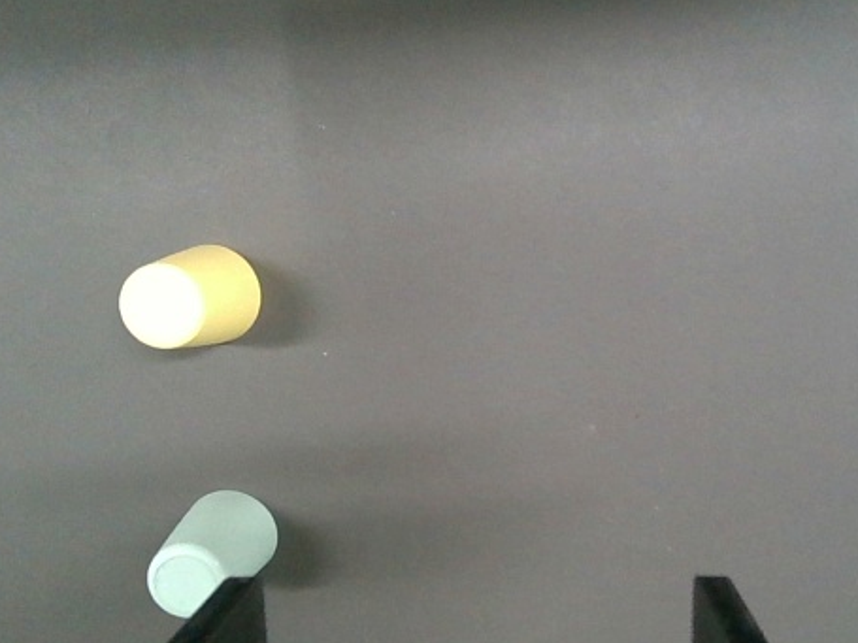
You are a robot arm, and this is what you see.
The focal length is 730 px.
Operator: From the image, estimate how long the yellow cup located at x=195, y=296 really is. [cm] Round it.
Robot: ~10 cm
Operator: Edge to edge, how wide is the yellow cup located at x=195, y=296? [cm] Round it.
Robot: ~7 cm
